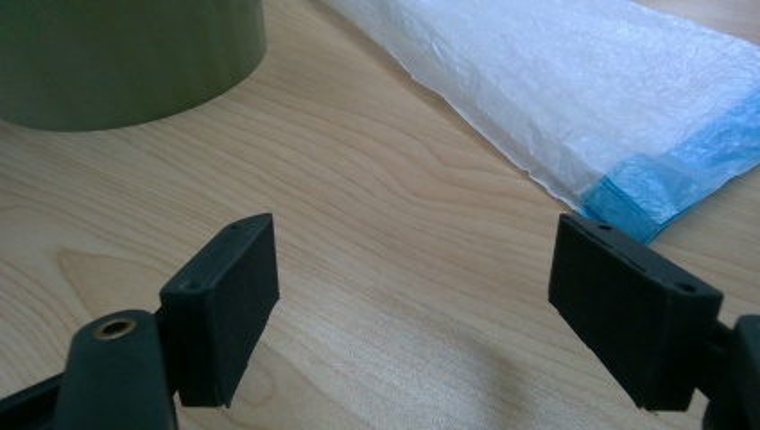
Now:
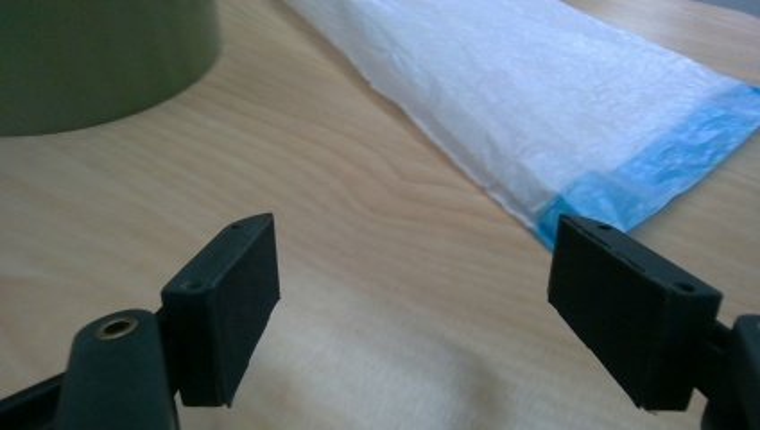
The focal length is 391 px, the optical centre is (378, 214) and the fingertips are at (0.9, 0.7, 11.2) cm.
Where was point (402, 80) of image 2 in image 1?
[442, 70]
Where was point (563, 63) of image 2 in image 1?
[606, 50]
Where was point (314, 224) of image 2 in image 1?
[360, 208]
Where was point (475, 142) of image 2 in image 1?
[517, 127]
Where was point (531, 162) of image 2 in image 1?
[575, 145]
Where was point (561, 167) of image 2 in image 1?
[607, 150]
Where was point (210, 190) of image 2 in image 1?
[260, 177]
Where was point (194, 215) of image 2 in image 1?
[245, 200]
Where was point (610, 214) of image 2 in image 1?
[660, 195]
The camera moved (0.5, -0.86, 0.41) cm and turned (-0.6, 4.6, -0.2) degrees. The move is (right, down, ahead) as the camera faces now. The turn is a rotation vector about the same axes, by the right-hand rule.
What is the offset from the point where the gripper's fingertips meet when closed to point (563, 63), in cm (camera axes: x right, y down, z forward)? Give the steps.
Same point in image 1: (606, 50)
Lens distortion: small
Without the rotation = (606, 50) rotated by (0.6, -4.6, 0.2) degrees = (567, 53)
Parallax in y = 53 − 63 = -10 px
Pixels from centre = 53 − 214 = -161 px
Depth = (focal length × move down − pixels from centre × move ahead) / parallax = (391 × (-0.86) − (-161) × 0.41) / (-10) = (-336.26 − (-66.01)) / (-10) = -270.25 / (-10) = 27.0 cm
Right of the camera = (x − centre x) × depth / focal length = (563 − 378) × 27.0 / 391 = 12.8 cm
Down from the camera = (y − centre y) × depth / focal length = (63 − 214) × 27.0 / 391 = -10.4 cm
Offset = (right, down, depth) − fingertips = (12.8, -10.4, 27.0) − (0.9, 0.7, 11.2) = (11.9, -11.1, 15.8) cm
Is that point where the fingertips would close? no
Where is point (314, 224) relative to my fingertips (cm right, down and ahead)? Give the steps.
Same point in image 1: (360, 208)
Lens distortion: small
Without the rotation = (360, 208) rotated by (0.6, -4.6, 0.2) degrees = (328, 204)
Parallax in y = 204 − 224 = -20 px
Pixels from centre = 204 − 214 = -10 px
Depth = (focal length × move down − pixels from centre × move ahead) / parallax = (391 × (-0.86) − (-10) × 0.41) / (-20) = (-336.26 − (-4.1)) / (-20) = -332.16 / (-20) = 16.6 cm
Right of the camera = (x − centre x) × depth / focal length = (314 − 378) × 16.6 / 391 = -2.7 cm
Down from the camera = (y − centre y) × depth / focal length = (224 − 214) × 16.6 / 391 = 0.4 cm
Offset = (right, down, depth) − fingertips = (-2.7, 0.4, 16.6) − (0.9, 0.7, 11.2) = (-3.6, -0.3, 5.4) cm
Is that point where the fingertips would close? no
